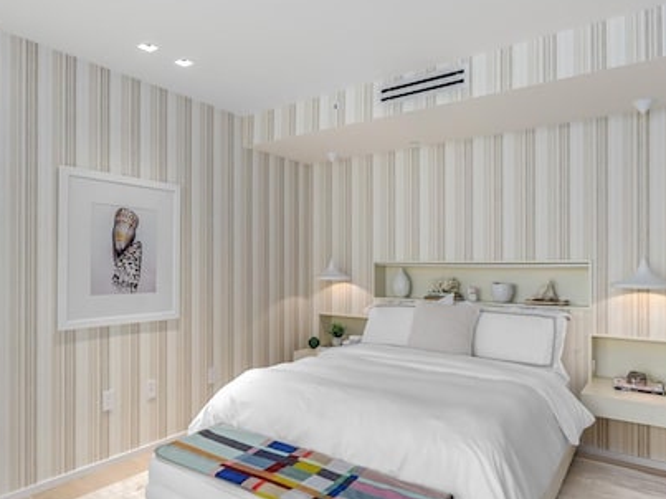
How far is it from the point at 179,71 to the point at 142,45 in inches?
15.6

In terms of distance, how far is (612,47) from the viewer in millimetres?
2746

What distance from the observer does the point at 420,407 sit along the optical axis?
2.25 meters

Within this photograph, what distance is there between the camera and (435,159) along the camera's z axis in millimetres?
4308

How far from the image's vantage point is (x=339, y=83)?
11.6ft

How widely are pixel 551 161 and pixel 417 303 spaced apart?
4.83 feet

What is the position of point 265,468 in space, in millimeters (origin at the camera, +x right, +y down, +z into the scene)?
(-284, 907, 2000)

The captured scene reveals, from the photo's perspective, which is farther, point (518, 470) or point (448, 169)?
point (448, 169)

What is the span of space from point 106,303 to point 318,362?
4.68ft

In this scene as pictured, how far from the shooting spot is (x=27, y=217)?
9.00ft

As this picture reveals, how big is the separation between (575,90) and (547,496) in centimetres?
222

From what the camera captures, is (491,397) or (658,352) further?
(658,352)

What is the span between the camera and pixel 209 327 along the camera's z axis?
3861 millimetres

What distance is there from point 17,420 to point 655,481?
3.81 m

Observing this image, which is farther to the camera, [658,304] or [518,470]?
[658,304]

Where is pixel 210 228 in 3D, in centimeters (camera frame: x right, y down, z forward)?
(-98, -16, 389)

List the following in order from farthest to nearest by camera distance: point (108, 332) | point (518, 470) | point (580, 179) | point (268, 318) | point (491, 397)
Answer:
point (268, 318)
point (580, 179)
point (108, 332)
point (491, 397)
point (518, 470)

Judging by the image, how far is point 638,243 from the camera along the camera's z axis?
3.51 meters

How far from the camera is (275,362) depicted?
4.50 m

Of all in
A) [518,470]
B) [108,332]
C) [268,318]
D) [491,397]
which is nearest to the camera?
[518,470]

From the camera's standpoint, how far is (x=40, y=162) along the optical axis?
2.82 m

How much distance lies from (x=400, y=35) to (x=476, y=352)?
6.93ft

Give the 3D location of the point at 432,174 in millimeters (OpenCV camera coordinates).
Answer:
(819, -624, 4324)
